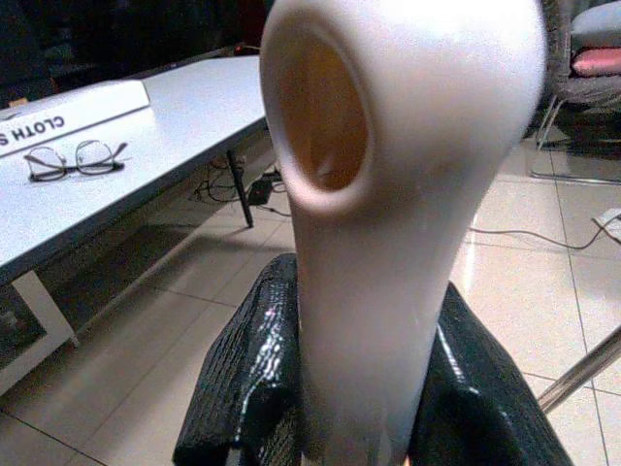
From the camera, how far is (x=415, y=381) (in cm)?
5.9

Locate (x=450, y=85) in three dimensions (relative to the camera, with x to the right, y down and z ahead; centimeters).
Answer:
(1.6, -1.8, 4.8)

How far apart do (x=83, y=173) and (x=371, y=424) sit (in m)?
0.58

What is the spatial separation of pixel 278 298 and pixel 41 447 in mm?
1183

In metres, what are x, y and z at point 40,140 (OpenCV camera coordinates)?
(-0.501, -0.169, 0.718)

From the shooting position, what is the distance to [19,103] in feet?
3.45

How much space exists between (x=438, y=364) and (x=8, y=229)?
0.51m

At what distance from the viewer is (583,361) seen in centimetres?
37.4

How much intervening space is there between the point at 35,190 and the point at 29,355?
0.75 m

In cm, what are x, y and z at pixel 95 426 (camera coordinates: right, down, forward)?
(-53.4, 47.2, 96.1)

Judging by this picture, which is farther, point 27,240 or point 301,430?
point 27,240

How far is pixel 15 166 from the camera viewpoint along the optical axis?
61.8 cm

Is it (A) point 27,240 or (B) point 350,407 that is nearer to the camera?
(B) point 350,407

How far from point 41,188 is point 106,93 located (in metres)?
0.36

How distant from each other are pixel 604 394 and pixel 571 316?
234 millimetres

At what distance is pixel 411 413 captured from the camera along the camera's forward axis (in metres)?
0.06

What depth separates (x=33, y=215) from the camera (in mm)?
448

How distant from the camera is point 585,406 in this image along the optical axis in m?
0.86

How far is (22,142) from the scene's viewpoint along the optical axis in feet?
2.29

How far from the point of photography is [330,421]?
6.2 centimetres
